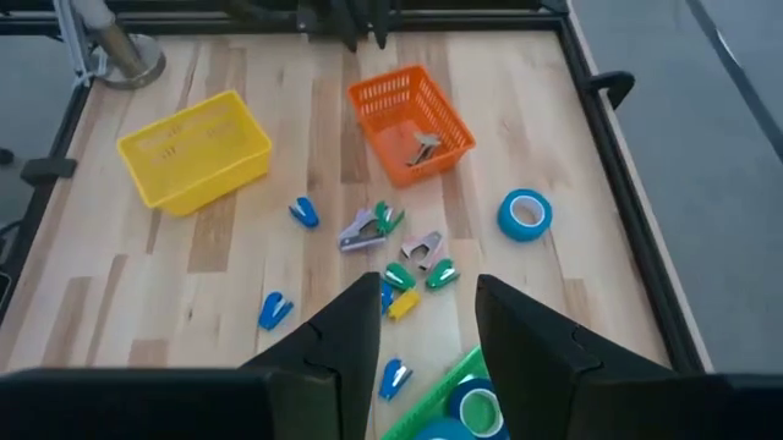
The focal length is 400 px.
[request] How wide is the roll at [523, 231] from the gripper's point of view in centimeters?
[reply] Roughly 6.6 cm
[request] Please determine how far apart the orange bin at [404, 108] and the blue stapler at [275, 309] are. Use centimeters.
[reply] Roughly 33.0 cm
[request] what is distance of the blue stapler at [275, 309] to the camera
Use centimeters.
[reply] Roughly 42.7 cm
